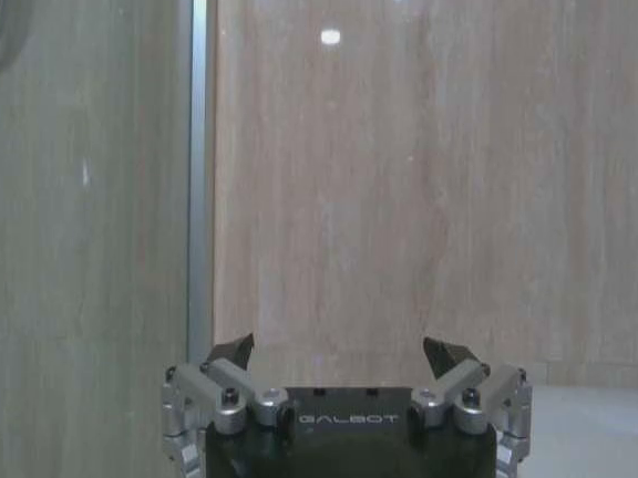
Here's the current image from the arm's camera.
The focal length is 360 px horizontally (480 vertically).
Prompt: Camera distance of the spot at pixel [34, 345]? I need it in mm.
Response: 578

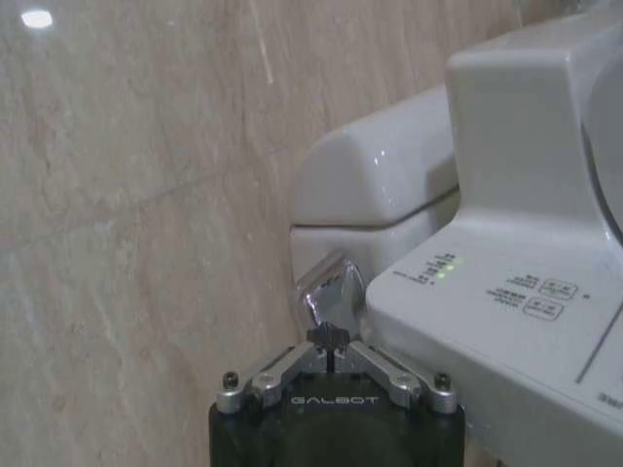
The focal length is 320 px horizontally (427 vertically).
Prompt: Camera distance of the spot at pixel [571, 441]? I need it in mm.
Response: 101

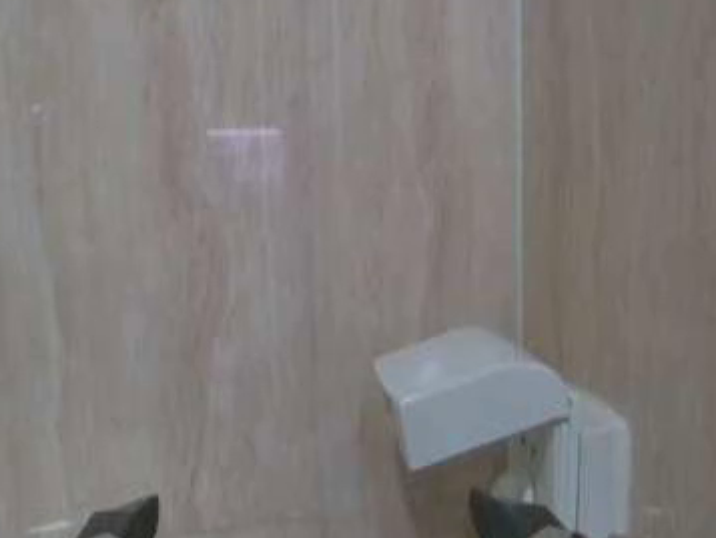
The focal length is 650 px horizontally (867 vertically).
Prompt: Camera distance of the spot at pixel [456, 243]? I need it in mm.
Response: 503

